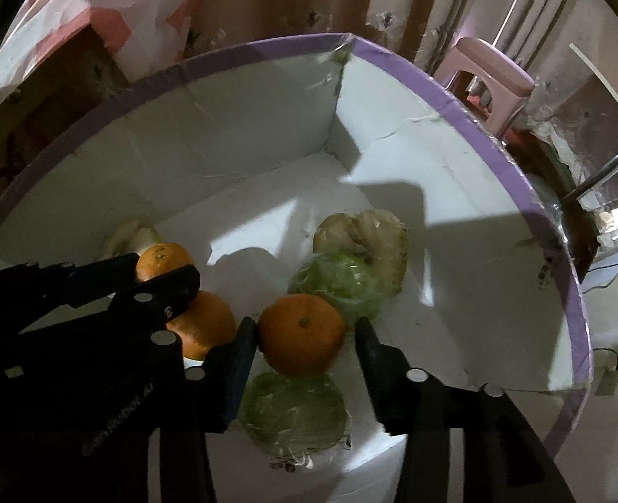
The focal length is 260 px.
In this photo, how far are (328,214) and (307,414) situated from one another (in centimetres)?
14.0

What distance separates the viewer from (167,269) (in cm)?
12.3

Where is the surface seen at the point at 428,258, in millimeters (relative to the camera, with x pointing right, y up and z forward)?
(85, -5, 173)

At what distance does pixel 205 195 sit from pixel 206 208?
11 mm

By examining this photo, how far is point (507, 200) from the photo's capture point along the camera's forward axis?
0.102 metres

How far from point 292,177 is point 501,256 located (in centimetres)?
16.4

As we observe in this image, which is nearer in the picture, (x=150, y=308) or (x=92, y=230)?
(x=150, y=308)

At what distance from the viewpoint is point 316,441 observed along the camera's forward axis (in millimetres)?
111

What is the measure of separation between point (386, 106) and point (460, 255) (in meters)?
0.102

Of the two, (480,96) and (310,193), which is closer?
(310,193)

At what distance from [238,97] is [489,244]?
16.8 centimetres

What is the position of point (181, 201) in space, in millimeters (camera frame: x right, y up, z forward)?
(-100, 40, 187)

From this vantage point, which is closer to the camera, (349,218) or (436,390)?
(436,390)

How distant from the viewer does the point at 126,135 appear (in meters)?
0.115

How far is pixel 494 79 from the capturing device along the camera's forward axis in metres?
0.483

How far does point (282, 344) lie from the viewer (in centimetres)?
10.4

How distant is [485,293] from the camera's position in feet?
0.441

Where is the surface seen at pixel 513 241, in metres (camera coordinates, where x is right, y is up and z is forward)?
(0.105, 0.006, 0.106)

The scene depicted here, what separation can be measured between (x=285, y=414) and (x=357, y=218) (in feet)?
0.397

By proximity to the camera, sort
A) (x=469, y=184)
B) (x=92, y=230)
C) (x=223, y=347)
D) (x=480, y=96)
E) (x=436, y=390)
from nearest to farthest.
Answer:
(x=436, y=390)
(x=223, y=347)
(x=469, y=184)
(x=92, y=230)
(x=480, y=96)

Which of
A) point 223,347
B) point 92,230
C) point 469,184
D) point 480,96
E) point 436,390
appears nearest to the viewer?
point 436,390

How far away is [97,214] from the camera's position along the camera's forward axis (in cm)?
14.3

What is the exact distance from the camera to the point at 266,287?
0.180 meters
